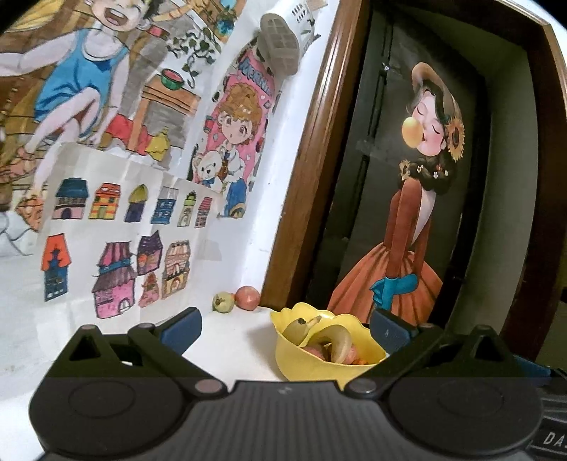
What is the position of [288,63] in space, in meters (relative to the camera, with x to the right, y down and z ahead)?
(0.007, -0.421, 0.504)

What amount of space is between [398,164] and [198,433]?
106.4 cm

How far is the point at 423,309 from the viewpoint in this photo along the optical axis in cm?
110.3

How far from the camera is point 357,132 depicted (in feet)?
2.853

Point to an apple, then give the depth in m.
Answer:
(248,297), 0.665 m

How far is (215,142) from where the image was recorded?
1.471 ft

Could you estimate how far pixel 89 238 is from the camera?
0.256 m

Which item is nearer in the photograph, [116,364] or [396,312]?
[116,364]

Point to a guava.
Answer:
[222, 302]

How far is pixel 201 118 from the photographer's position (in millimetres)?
387

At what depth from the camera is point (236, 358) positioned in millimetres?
449

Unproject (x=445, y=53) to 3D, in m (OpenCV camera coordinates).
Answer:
(0.827, -0.994, 0.891)

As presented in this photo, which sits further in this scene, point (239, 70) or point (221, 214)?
point (221, 214)

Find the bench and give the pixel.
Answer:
(230, 340)

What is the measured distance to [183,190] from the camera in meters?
0.405

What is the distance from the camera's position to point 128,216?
0.310m

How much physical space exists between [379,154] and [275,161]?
44.2cm

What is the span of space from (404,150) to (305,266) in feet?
1.997

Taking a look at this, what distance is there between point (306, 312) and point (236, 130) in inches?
15.70
